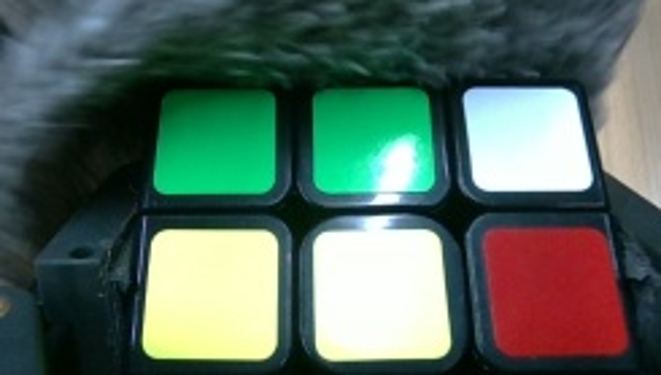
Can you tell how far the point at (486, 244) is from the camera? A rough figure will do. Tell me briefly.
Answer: Around 0.08 metres.
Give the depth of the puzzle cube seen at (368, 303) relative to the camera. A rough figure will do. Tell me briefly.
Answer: About 0.07 metres from the camera.
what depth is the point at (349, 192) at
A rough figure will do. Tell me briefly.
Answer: About 0.08 metres from the camera.
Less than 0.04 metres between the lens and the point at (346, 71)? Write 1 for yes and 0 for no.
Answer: 0
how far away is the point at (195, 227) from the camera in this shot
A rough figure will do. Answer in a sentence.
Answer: The depth is 0.08 metres.
